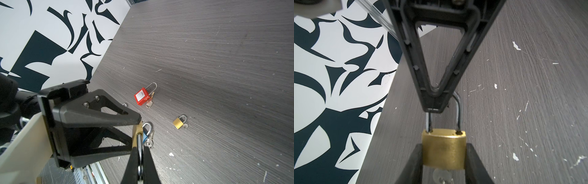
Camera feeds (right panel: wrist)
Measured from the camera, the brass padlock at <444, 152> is 0.091 m away.
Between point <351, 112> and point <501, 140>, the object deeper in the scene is point <351, 112>.
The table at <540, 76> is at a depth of 0.223 m.
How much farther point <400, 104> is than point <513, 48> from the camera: 0.195 m.
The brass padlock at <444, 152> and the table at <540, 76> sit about 0.249 m from each other.
